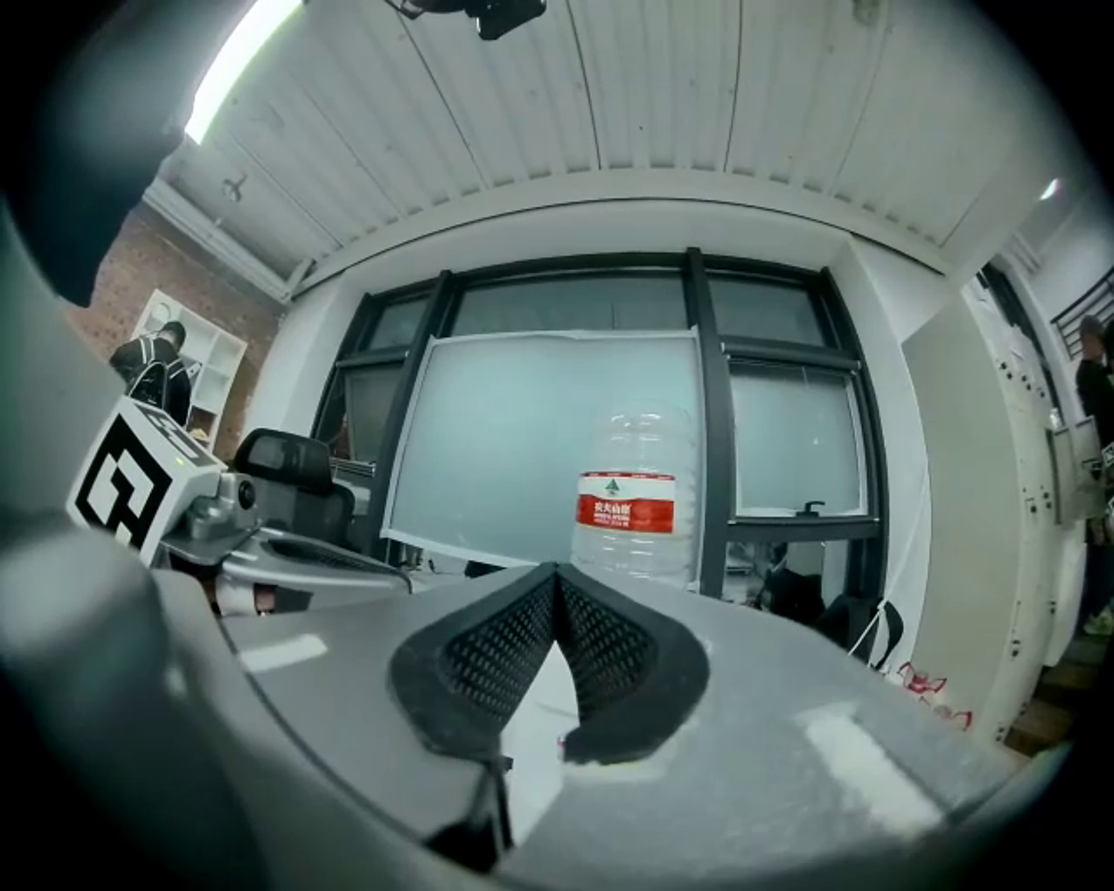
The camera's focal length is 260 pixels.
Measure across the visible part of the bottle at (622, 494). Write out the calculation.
True span ≈ 21.5 cm
Edges: (579, 494), (695, 496)
Span in pixels = √((695 − 579)² + (496 − 494)²) = 116 px
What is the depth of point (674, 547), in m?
0.406
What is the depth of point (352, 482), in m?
1.369
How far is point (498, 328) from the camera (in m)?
1.557
